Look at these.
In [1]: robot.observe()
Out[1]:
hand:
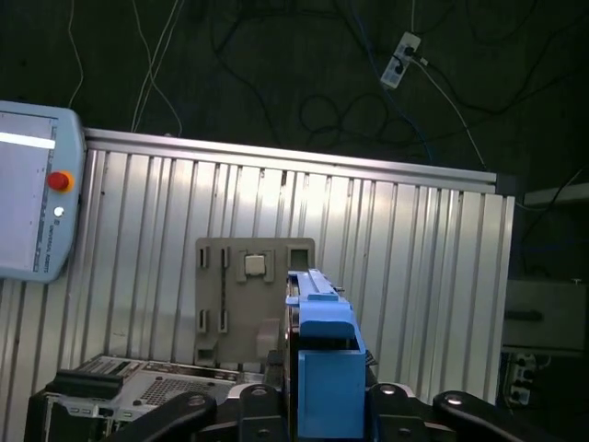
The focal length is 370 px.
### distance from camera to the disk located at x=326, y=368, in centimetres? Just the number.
11.3

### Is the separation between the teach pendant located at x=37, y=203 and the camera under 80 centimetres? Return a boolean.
True

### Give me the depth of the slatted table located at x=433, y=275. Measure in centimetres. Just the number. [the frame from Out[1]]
64.8

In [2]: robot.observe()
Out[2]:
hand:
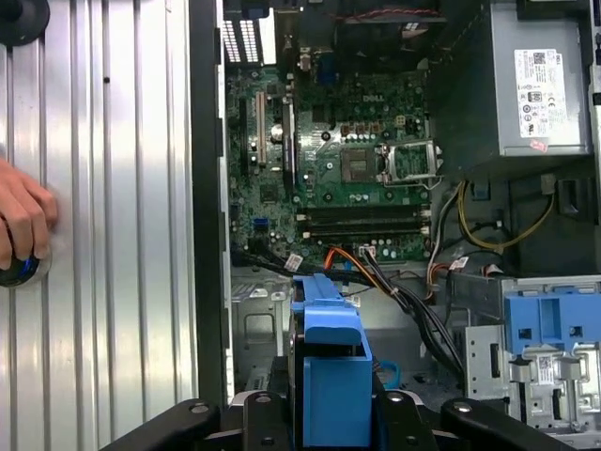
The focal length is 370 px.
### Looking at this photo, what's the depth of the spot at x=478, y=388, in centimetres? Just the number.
30.5

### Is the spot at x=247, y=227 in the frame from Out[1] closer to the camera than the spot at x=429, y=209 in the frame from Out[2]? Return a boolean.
False

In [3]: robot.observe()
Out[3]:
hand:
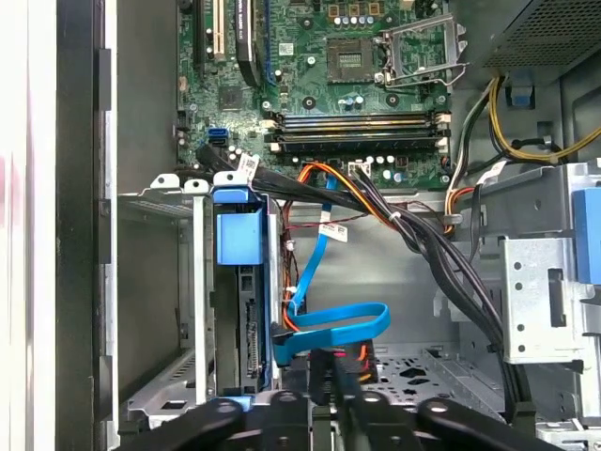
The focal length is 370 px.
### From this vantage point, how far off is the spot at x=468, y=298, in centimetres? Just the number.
21.9

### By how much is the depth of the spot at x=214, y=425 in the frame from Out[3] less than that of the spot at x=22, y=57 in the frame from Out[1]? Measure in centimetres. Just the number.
142.0

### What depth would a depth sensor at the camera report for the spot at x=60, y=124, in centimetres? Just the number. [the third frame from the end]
60.7

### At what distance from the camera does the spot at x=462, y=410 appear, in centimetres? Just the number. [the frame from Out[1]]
10.5

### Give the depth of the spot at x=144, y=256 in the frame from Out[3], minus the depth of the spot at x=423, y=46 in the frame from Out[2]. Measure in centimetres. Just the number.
-9.9

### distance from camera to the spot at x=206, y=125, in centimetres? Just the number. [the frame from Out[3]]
33.5

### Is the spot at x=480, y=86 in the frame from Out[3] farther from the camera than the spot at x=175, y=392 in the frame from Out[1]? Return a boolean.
False

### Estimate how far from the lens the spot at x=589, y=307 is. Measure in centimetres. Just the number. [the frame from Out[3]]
18.0

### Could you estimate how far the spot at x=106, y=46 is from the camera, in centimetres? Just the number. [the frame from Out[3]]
18.5

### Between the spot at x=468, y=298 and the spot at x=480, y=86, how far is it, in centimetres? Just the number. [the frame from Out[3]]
21.7

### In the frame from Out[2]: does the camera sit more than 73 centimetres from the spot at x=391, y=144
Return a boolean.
False

